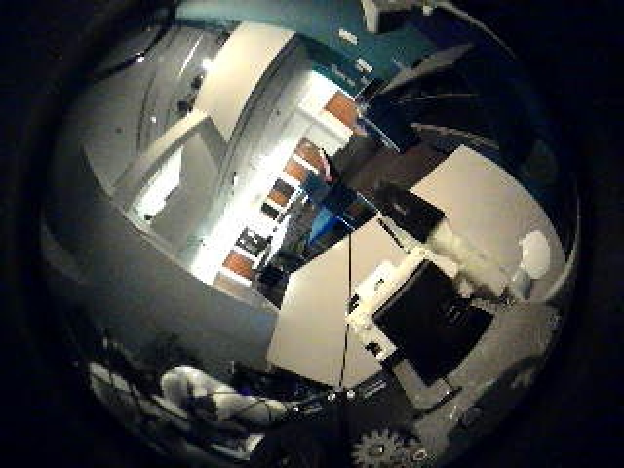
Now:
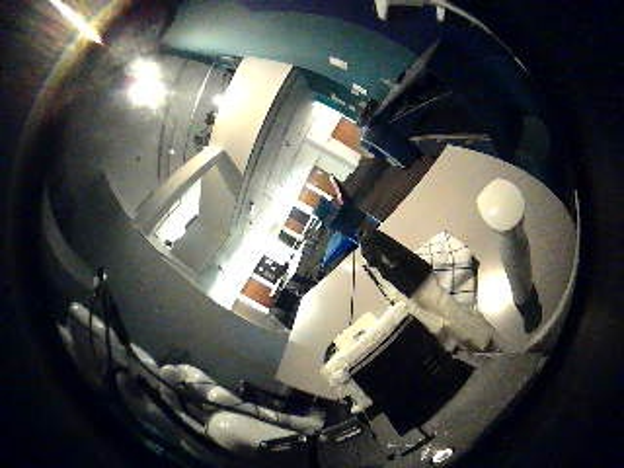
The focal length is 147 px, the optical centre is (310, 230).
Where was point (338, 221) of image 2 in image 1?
[326, 198]
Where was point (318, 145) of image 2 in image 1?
[310, 116]
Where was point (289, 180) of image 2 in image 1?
[276, 150]
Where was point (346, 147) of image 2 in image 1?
[338, 121]
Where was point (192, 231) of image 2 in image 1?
[172, 202]
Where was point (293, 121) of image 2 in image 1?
[286, 90]
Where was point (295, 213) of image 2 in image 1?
[279, 185]
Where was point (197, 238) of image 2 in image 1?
[178, 210]
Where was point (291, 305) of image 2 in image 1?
[276, 280]
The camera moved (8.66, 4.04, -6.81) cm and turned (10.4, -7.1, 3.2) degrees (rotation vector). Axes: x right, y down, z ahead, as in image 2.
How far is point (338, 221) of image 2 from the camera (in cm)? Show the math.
Same point in image 1: (326, 198)
Lens distortion: small
Without the rotation = (326, 198) rotated by (-10.4, 7.1, -3.2) degrees = (343, 223)
Disparity in x = 343 - 338 = 5 px, too small to triangulate
Depth by eye ≈ 198.2 cm
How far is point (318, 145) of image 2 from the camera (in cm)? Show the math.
Same point in image 1: (310, 116)
Lens distortion: too large to triangulate
Depth by eye ≈ 501.9 cm
